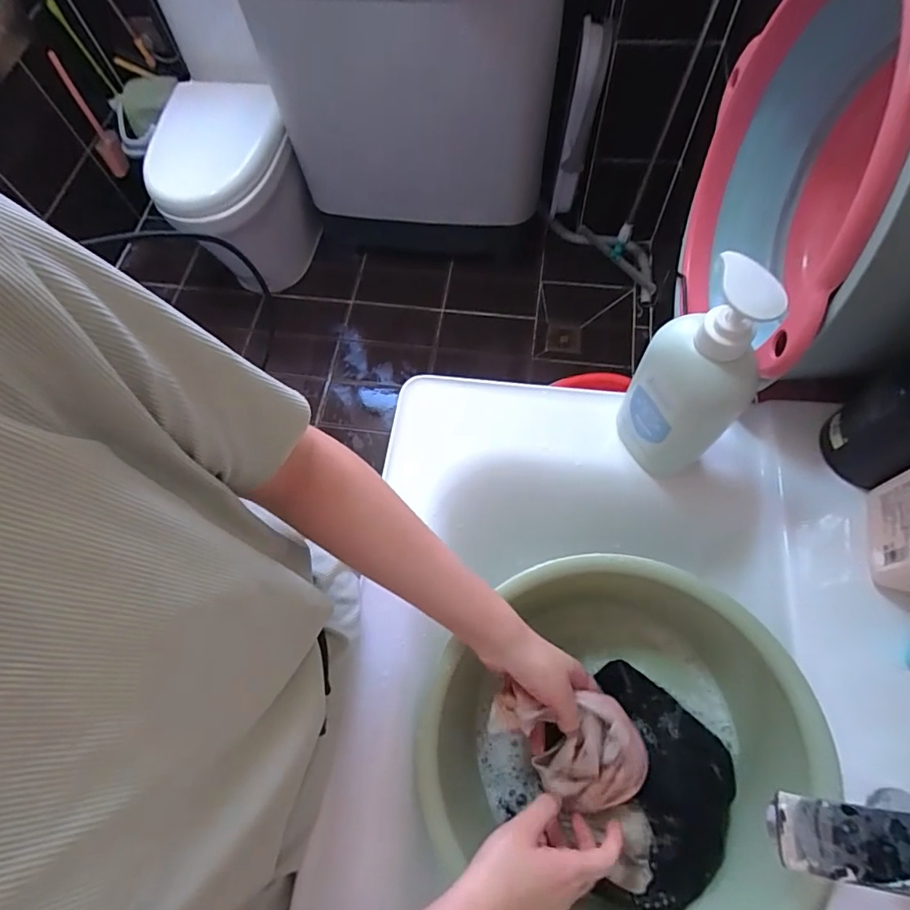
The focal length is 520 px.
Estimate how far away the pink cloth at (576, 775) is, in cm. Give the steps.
Edge pixels: (608, 695), (608, 881)
True size ~ 15.7 cm
Size in pixels = 881 - 695 = 186 px
Depth = focal length * true size / size in pixels = 520 * 15.7 / 186 = 43.9 cm
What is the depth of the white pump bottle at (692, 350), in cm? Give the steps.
Edge pixels: (779, 281), (630, 455)
True size ~ 18.5 cm
Size in pixels = sqrt((779 - 630)**2 + (455 - 281)**2) = 229 px
Depth = focal length * true size / size in pixels = 520 * 18.5 / 229 = 42.0 cm
